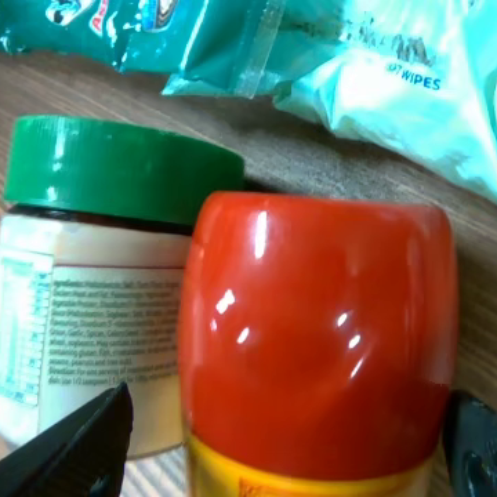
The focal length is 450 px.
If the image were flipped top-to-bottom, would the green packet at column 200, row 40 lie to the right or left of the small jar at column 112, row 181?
right

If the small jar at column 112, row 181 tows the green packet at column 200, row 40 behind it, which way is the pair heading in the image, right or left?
left

